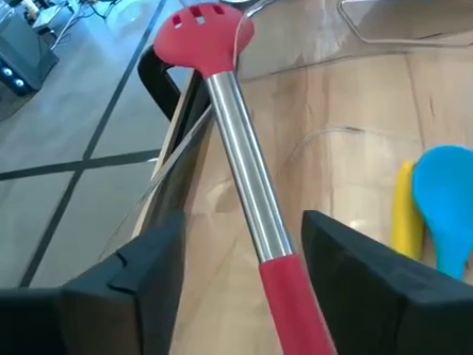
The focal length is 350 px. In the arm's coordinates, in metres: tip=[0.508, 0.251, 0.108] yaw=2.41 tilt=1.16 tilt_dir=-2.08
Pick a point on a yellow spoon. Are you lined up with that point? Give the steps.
Yellow spoon: at (403, 208)
Spot straight below the gripper: (307, 301)
Gap right in the image ≈ 0.054 m
Gap up in the image ≈ 0.048 m
Image right, in the arm's axes = (cos(yaw), sin(yaw)) = (cos(2.41), sin(2.41)) = (-0.744, 0.668)
Image up, in the arm's axes = (-sin(yaw), cos(yaw)) = (-0.668, -0.744)
Move = gap right · image right + gap up · image up = 0.054 · (-0.744, 0.668) + 0.048 · (-0.668, -0.744) = (-0.072, 0.000) m
Target = tip + move = (0.508, 0.251) + (-0.072, 0.000) = (0.436, 0.251) m
Length of the move = √((-0.072)² + 0.000²) = 0.072 m
Lined up (within 0.02 m)? 0.072 ≥ 0.02, so no
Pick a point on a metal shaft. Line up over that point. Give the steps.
Metal shaft: at (235, 154)
Spot straight below the gripper: (307, 301)
Gap right in the image ≈ -0.015 m
Gap up in the image ≈ 0.068 m
Image right, in the arm's axes = (cos(yaw), sin(yaw)) = (cos(2.41), sin(2.41)) = (-0.744, 0.668)
Image up, in the arm's axes = (-sin(yaw), cos(yaw)) = (-0.668, -0.744)
Move = gap right · image right + gap up · image up = -0.015 · (-0.744, 0.668) + 0.068 · (-0.668, -0.744) = (-0.034, -0.061) m
Target = tip + move = (0.508, 0.251) + (-0.034, -0.061) = (0.474, 0.190) m
Length of the move = √((-0.034)² + (-0.061)²) = 0.070 m
Lined up already (within 0.02 m)? 0.070 ≥ 0.02, so no
